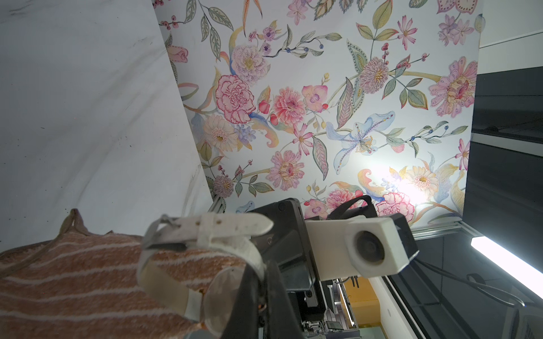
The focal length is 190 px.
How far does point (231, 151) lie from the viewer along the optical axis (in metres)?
0.70

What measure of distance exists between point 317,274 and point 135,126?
1.350 feet

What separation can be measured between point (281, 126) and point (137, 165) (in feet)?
1.47

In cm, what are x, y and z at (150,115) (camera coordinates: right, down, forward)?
(-27.0, -10.7, 43.2)

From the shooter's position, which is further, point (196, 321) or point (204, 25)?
point (204, 25)

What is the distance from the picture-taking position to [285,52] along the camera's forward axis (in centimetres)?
60.8

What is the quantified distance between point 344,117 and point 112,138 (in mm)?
634

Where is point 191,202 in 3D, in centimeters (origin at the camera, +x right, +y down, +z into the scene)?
(-21.9, 9.8, 54.1)

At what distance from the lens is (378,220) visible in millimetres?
132

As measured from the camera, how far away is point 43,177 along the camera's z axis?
22.6 cm

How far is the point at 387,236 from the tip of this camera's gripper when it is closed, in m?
0.08

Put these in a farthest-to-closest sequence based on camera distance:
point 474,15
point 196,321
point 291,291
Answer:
point 474,15, point 291,291, point 196,321

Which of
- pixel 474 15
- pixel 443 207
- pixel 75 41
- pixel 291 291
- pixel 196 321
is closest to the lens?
pixel 196 321

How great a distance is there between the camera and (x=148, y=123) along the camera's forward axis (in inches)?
16.63

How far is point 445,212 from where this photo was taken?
745mm

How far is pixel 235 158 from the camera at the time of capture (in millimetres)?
712

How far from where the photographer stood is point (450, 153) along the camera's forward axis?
67.6 cm

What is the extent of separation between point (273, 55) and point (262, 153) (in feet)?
1.00

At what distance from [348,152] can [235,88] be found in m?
0.45

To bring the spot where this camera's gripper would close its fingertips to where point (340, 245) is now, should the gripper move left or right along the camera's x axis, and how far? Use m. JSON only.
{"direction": "right", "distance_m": 0.058}

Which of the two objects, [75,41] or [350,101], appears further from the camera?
[350,101]

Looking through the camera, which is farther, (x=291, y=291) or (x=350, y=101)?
(x=350, y=101)

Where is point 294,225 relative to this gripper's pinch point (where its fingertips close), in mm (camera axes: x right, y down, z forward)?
(23, 0, 76)

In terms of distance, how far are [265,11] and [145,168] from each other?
0.54 metres

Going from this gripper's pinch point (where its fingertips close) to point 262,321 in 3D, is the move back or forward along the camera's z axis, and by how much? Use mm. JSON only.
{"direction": "back", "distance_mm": 32}

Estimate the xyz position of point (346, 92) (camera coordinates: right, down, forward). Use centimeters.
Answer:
(25.8, -23.0, 63.6)

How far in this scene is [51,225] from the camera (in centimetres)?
22.6
